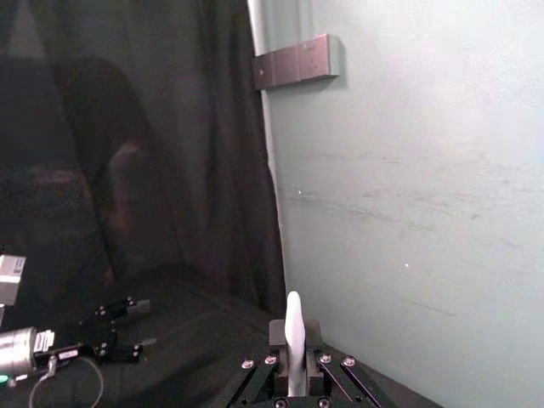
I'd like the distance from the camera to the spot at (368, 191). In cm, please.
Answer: 80.2 cm
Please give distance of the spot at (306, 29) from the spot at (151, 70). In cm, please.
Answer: 40.6 cm
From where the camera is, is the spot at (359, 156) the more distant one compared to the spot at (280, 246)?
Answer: nope
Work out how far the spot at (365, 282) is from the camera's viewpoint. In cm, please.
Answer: 87.4 cm
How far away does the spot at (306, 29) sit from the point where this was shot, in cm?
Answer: 81.7 cm
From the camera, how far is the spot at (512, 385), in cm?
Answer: 67.1 cm
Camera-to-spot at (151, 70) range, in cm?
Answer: 85.8 cm
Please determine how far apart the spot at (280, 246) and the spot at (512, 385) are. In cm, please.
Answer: 63.9 cm
